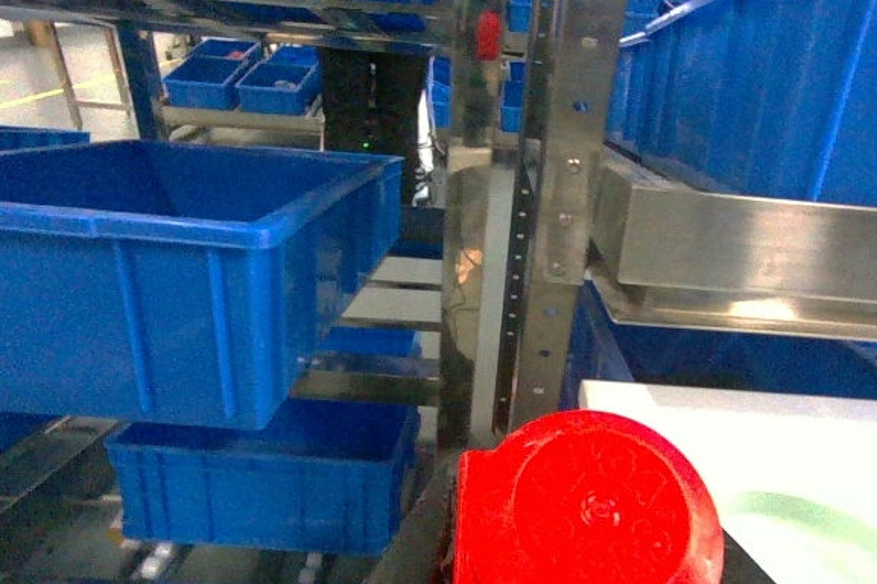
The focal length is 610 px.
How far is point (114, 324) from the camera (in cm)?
44.7
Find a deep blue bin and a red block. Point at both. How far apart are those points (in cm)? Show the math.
Deep blue bin: at (306, 484), depth ≈ 89.4 cm
Red block: at (588, 568), depth ≈ 6.3 cm
Difference across the image ≈ 33.3 cm
Depth difference = 89.4 - 6.3 = 83.1 cm
Total distance = √(difference across the image² + depth difference²) = √(33.3² + 83.1²) = 89.5 cm
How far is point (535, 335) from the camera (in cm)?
65.7
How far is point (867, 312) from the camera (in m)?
0.480
